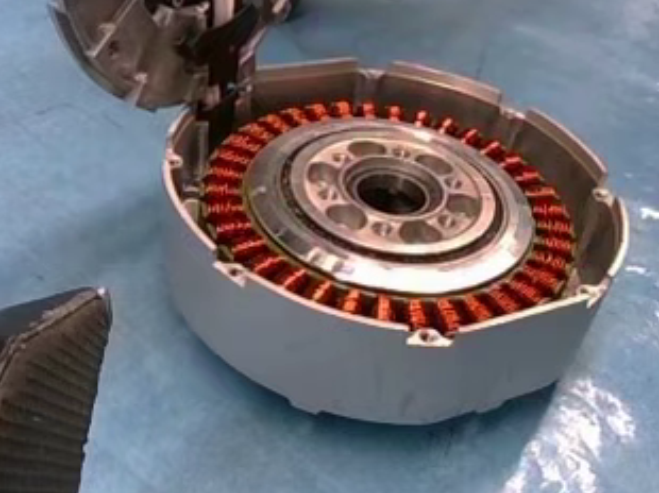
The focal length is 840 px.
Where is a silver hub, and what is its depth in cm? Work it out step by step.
Position in the image: (334, 192)
Endpoints: (249, 174), (533, 240)
Size in pixels = sqrt((533 - 249)^2 + (240 - 174)^2) = 292 px
Actual size: about 5.8 cm
Depth = focal length * actual size / size in pixels = 840 * 5.8 / 292 = 16.7 cm
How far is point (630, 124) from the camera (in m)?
0.273
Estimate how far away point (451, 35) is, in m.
0.310
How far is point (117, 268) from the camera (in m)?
0.184
